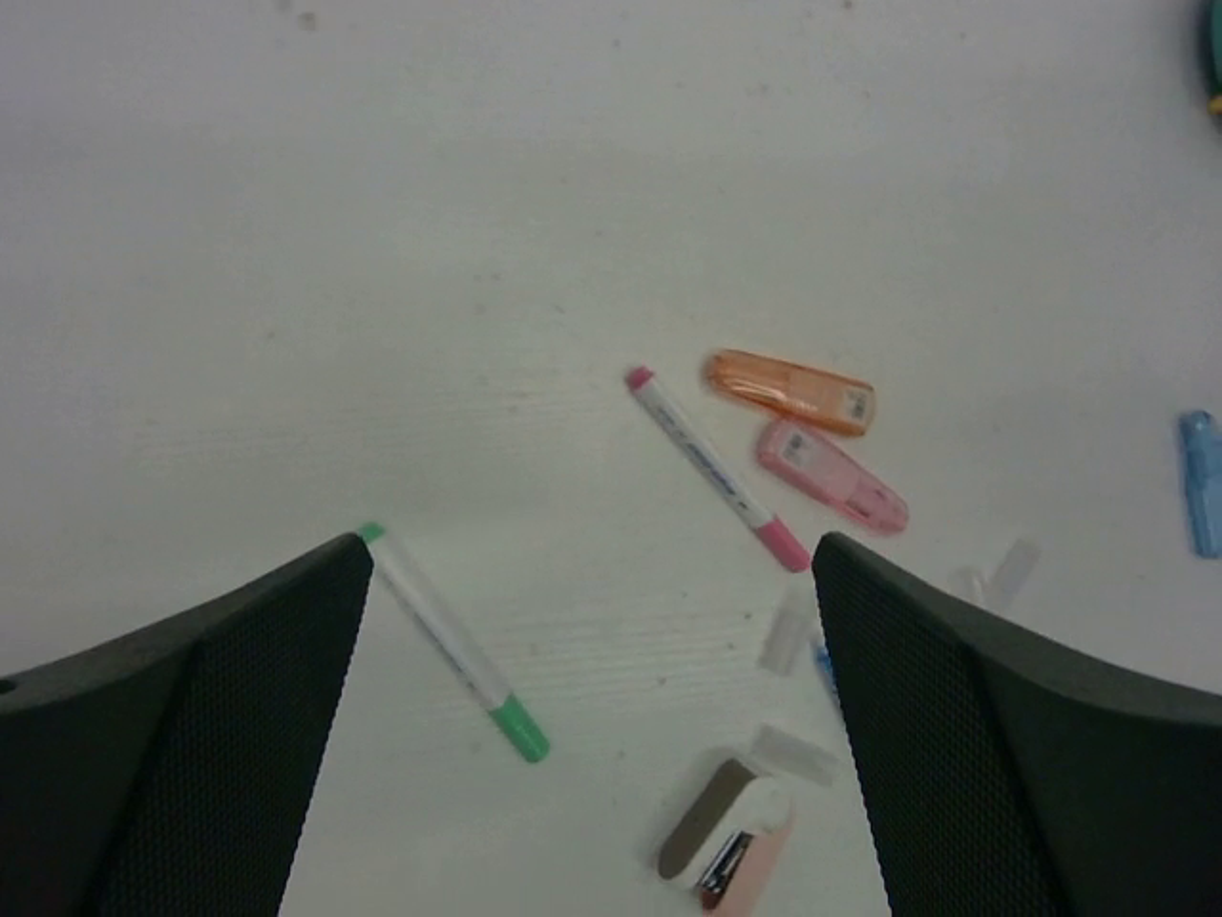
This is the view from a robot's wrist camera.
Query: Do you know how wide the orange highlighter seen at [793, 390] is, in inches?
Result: Roughly 1.0 in.
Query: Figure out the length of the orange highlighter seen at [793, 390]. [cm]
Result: Roughly 8.7 cm.
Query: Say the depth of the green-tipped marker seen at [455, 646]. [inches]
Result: Roughly 12.0 in.
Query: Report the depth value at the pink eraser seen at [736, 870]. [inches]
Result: Roughly 12.5 in.
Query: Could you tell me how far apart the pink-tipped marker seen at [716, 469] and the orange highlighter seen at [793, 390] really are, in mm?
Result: Roughly 52 mm.
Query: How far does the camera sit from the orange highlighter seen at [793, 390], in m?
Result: Roughly 0.346 m.
